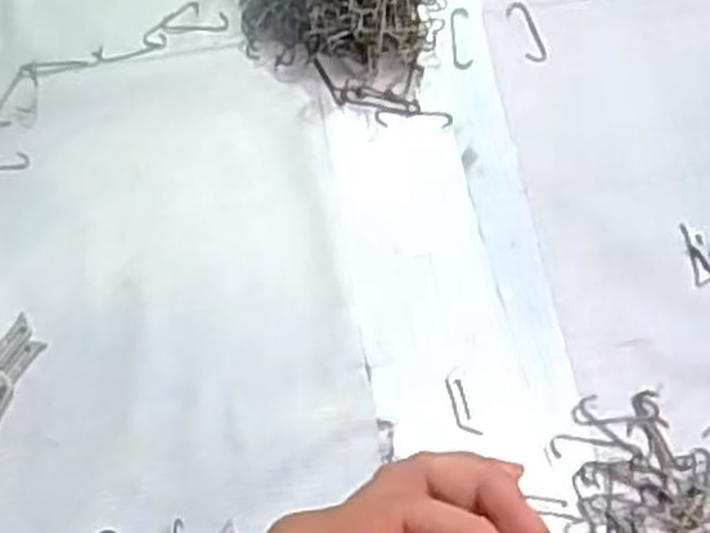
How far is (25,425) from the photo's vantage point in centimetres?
46.0

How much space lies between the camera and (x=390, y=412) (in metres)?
0.475

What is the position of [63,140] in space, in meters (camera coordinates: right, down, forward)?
(-0.173, -0.074, 0.528)

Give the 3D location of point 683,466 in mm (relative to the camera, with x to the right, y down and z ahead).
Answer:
(161, 99, 472)

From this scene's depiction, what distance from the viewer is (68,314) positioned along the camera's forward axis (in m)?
0.486

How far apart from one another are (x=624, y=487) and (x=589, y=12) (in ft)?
0.939

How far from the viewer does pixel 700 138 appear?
0.549 meters

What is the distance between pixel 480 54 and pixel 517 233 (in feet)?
0.395

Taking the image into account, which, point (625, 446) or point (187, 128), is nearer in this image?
point (625, 446)

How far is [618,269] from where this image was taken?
51.2 centimetres

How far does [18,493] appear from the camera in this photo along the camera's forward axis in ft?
1.461

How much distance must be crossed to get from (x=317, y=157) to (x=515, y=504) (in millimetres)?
312

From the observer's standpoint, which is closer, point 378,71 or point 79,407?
point 79,407

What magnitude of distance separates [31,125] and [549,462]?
0.348 metres

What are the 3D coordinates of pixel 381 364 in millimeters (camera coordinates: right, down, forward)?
(13, 52, 485)

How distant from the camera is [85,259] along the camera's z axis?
49.7 centimetres

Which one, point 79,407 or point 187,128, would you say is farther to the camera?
point 187,128

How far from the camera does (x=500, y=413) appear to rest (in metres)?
0.478

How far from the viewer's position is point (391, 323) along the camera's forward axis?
1.619ft

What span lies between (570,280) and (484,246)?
4.9 centimetres

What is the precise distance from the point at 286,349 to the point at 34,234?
15.8 centimetres
